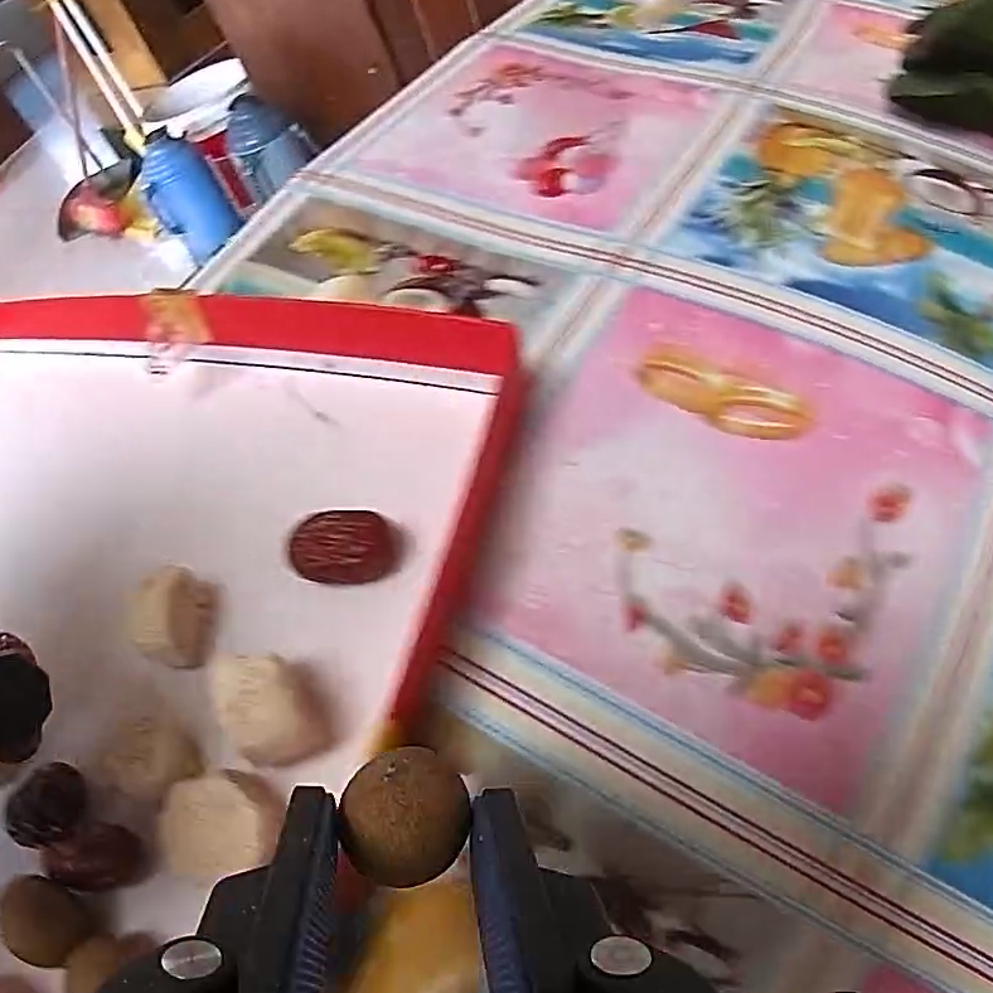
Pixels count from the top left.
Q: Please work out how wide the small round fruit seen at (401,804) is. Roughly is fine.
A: 0.02m
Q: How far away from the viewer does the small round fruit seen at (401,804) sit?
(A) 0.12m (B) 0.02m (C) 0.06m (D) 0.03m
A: (A) 0.12m
